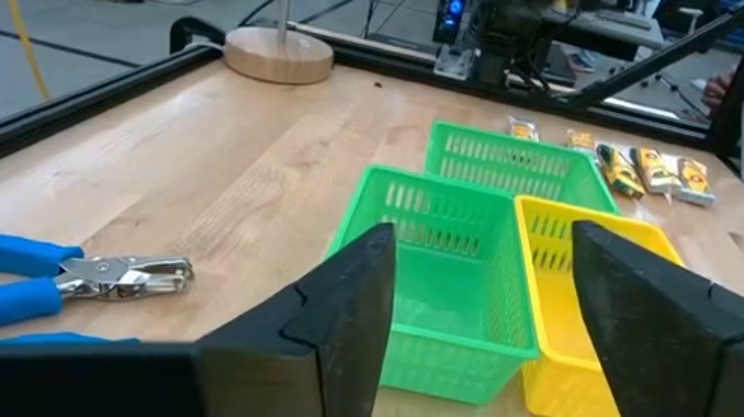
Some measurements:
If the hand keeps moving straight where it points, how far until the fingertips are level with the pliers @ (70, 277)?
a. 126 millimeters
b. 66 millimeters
a
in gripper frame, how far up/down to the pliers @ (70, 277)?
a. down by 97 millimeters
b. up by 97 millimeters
a
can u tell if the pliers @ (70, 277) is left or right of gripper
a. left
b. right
a
